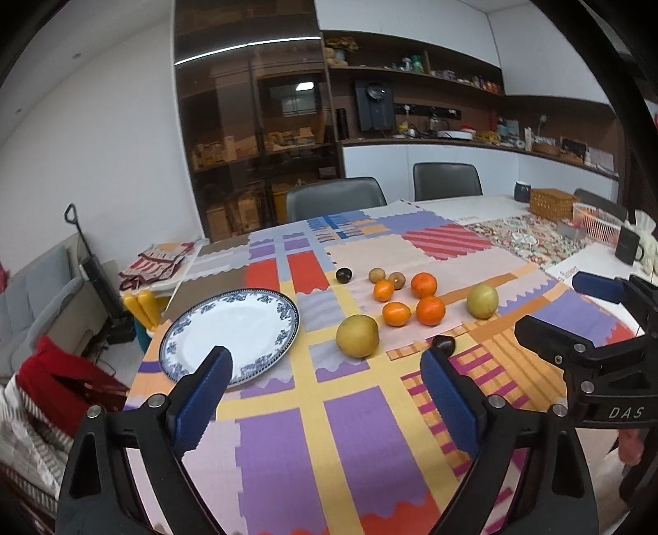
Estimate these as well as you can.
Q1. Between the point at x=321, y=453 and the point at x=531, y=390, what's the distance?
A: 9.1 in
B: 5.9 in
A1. A

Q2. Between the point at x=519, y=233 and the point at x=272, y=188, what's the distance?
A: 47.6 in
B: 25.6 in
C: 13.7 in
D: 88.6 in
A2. A

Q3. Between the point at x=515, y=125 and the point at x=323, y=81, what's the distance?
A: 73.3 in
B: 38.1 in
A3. A

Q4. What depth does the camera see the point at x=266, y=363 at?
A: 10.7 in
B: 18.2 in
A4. A

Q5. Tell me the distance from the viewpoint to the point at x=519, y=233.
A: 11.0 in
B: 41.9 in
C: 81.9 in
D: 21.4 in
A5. D

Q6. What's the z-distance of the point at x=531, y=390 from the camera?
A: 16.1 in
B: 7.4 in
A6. B

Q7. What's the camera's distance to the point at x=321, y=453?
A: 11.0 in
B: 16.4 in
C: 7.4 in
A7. C

